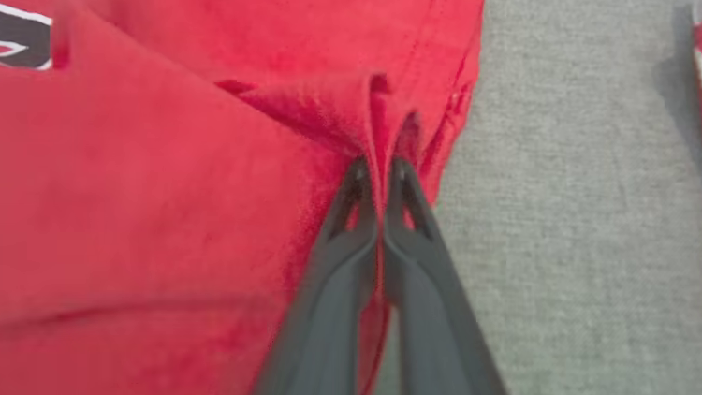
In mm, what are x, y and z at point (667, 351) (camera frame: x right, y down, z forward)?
(84, 41, 118)

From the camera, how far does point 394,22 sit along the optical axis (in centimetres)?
14.7

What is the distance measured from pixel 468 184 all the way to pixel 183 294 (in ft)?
0.266

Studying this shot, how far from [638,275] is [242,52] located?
0.134 meters

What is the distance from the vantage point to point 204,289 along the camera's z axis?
0.114 metres

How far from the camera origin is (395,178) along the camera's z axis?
0.318 ft

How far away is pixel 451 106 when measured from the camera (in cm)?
14.0

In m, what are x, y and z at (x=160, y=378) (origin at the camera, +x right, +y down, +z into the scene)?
(-0.043, 0.041, 0.111)

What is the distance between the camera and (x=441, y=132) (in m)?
0.136

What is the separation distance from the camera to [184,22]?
144mm

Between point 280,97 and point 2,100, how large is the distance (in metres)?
0.074

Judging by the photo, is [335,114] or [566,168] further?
[566,168]

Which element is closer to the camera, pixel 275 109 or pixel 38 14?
pixel 275 109

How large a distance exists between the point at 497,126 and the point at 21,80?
0.448 feet

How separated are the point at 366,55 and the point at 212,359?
96mm

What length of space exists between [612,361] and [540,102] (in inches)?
3.06

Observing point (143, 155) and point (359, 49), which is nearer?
point (143, 155)

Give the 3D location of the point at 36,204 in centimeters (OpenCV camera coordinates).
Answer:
(-7.6, 0.1, 11.5)

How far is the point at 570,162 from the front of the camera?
0.135 metres

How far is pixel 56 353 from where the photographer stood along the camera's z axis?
111mm

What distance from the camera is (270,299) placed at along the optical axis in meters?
0.111
